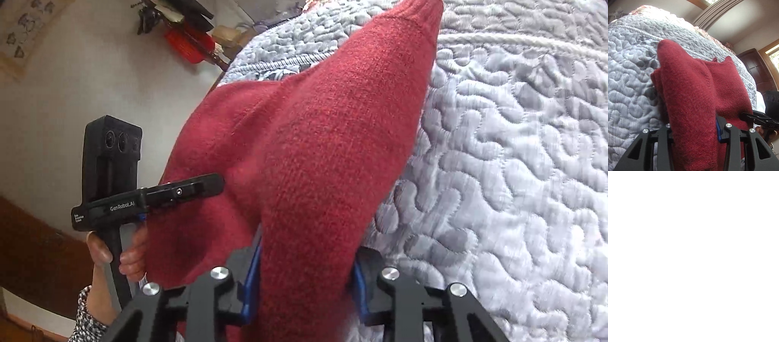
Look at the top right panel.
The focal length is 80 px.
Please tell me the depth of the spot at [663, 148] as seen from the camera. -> Close to 4.6 centimeters.
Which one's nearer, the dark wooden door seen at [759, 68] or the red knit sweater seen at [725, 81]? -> Looks like the red knit sweater.
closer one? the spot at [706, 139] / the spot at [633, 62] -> The spot at [706, 139] is closest.
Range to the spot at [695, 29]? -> 90.4 centimeters, roughly.
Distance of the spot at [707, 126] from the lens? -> Roughly 7.3 centimeters from the viewpoint.
